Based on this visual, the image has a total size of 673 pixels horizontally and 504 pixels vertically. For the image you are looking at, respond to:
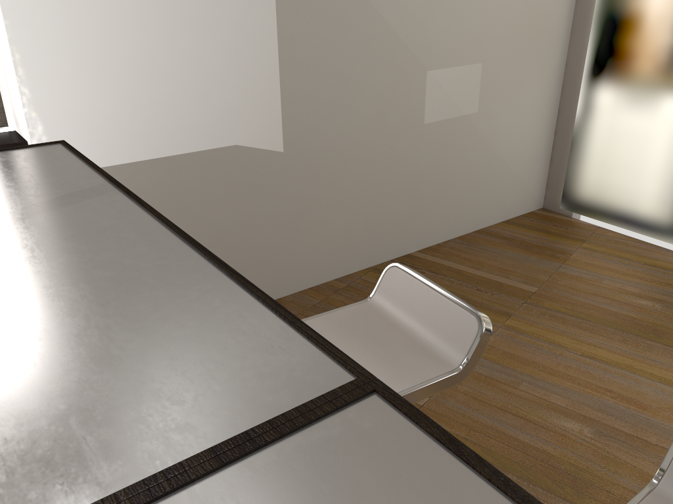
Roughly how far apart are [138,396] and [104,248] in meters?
0.46

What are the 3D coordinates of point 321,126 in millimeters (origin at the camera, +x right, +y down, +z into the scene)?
(-75, -641, 2970)

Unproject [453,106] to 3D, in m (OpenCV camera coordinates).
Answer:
(0.71, -0.88, 3.51)

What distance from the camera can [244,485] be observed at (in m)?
0.56

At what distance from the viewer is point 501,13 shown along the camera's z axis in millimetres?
3481

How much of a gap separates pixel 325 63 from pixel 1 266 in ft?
7.06

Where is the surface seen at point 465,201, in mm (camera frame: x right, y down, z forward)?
(861, -335, 3884)

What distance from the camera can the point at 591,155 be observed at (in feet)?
13.2

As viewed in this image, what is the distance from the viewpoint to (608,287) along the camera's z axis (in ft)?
10.9

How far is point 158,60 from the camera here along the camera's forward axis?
7.77 ft

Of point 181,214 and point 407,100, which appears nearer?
point 181,214

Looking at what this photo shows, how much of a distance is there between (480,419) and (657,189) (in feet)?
7.59

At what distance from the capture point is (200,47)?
2454 mm

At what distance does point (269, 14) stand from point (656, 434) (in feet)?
7.72

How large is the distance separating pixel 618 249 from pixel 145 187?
9.67 ft

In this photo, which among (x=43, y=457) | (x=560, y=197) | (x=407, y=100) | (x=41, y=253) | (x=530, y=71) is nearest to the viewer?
(x=43, y=457)

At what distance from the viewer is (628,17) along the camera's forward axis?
3.60m

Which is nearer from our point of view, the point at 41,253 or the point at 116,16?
the point at 41,253

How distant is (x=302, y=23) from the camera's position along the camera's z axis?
2704mm

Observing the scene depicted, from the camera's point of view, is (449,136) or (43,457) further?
(449,136)

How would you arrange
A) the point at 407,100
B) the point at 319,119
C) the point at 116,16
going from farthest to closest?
1. the point at 407,100
2. the point at 319,119
3. the point at 116,16

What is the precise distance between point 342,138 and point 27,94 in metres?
1.50

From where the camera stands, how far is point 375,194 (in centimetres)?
336
